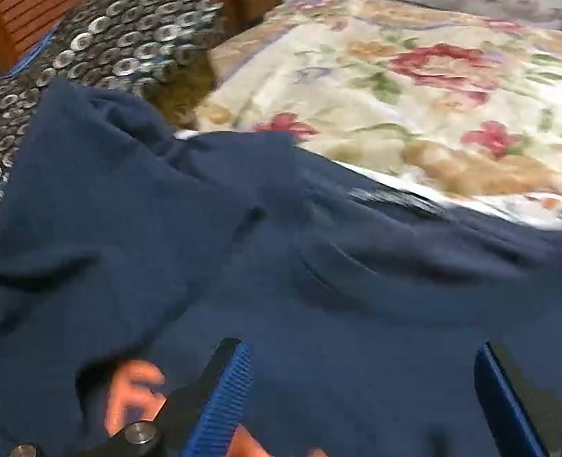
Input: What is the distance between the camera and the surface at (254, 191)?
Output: 236 millimeters
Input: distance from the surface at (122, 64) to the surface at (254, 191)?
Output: 158 millimeters
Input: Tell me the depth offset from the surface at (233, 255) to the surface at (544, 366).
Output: -68 millimeters
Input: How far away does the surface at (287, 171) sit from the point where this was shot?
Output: 239 millimeters
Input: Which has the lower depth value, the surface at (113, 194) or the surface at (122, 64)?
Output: The surface at (113, 194)
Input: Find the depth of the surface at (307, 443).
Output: 149 millimeters
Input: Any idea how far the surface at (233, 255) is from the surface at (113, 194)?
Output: 77 millimeters
